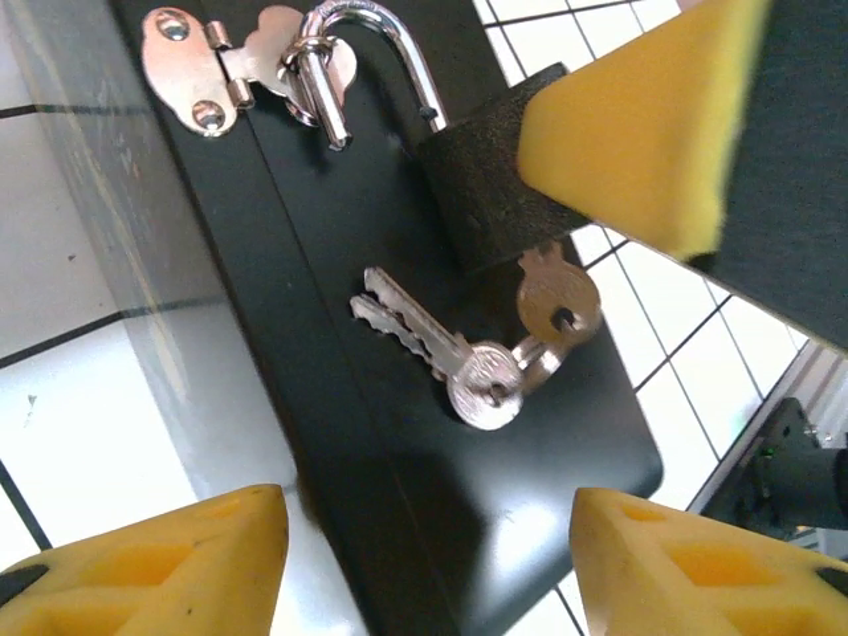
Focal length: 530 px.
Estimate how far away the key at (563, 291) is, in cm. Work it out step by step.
True size ≈ 1.6 cm
Endpoints: (520, 314), (589, 279)
Size in pixels = √((589 - 520)² + (314 - 279)²) = 77 px
Depth = focal length · true size / size in pixels = 530 · 1.6 / 77 = 11.0 cm
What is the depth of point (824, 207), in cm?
6.0
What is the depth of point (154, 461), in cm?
22.8
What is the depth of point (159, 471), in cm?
22.9
